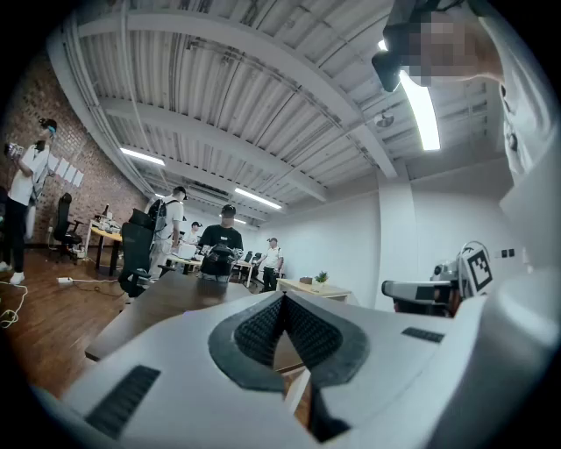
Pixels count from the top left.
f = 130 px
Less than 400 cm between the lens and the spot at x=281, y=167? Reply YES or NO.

YES

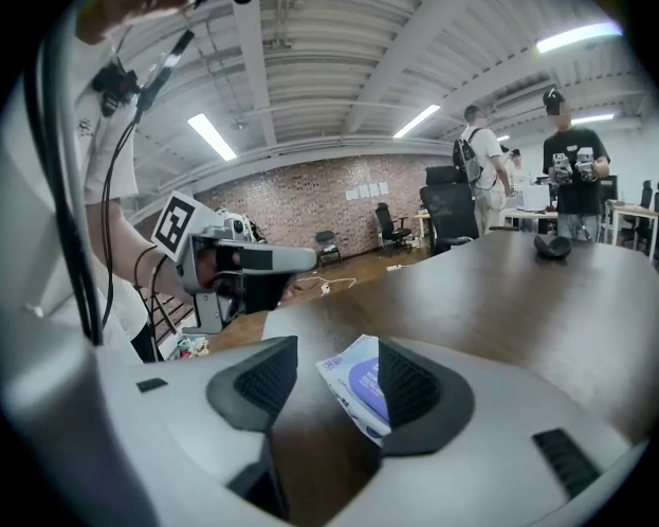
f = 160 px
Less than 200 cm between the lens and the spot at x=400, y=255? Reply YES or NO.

NO

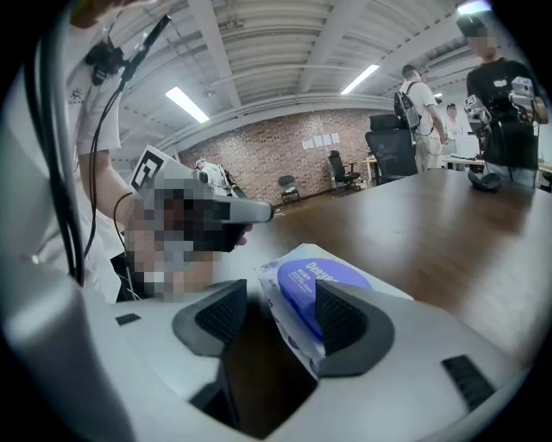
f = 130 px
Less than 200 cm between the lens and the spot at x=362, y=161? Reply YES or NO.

NO

